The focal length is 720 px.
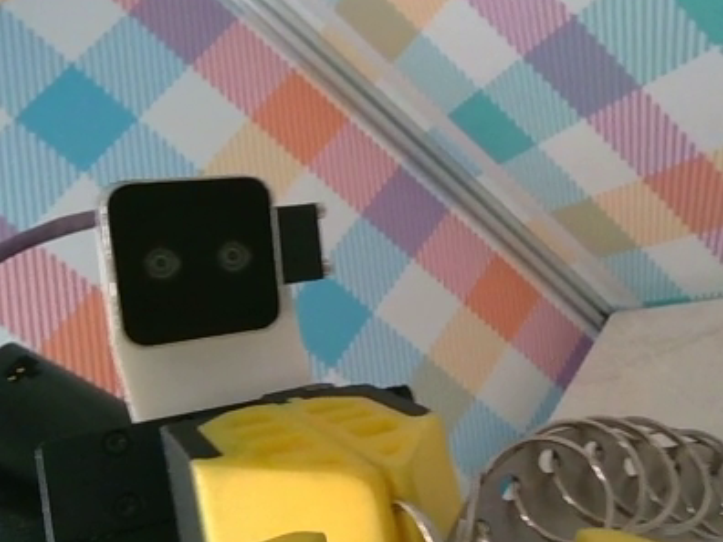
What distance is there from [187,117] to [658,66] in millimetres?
521

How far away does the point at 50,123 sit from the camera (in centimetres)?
80.9

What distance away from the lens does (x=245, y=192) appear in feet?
0.625

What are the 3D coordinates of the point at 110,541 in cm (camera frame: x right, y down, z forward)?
(-5.7, 6.2, 16.8)

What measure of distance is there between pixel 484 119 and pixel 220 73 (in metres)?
0.317

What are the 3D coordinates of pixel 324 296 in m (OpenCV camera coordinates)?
(-0.043, 0.031, 0.874)

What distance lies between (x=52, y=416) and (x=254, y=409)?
10.8 cm

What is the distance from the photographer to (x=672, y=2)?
533 millimetres

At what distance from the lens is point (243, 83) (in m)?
0.881

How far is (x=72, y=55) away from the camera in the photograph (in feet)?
2.708

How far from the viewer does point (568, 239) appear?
899mm

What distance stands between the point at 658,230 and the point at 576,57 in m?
0.235

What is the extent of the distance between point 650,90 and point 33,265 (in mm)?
637

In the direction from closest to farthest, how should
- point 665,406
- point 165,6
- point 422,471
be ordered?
1. point 422,471
2. point 665,406
3. point 165,6

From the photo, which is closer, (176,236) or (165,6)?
(176,236)

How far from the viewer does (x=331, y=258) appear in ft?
2.896

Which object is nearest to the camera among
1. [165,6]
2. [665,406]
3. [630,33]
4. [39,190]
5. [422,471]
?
[422,471]

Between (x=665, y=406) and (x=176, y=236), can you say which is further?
(x=665, y=406)

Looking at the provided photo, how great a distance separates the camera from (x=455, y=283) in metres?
0.931

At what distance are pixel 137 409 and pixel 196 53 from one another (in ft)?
2.471

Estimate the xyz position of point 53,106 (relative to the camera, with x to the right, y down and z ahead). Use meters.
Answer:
(-0.328, -0.176, 0.813)

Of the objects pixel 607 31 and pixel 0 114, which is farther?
pixel 0 114

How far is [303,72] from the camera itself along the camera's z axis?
0.906m
